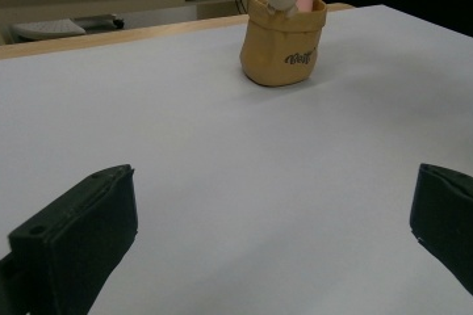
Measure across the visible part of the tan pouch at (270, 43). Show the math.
Actual span ≈ 7.8 cm
Opposite edges: (243, 43), (318, 43)
Apparent span = 318 - 243 = 75 px
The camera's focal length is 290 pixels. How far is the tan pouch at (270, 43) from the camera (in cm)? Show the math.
Depth = focal length · actual span / apparent span = 290 · 7.8 / 75 = 30.2 cm
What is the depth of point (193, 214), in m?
0.183
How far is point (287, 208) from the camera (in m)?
0.193
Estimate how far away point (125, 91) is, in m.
0.282
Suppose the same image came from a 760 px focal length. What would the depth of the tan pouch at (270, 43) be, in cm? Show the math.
Depth = focal length · actual span / apparent span = 760 · 7.8 / 75 = 79.0 cm
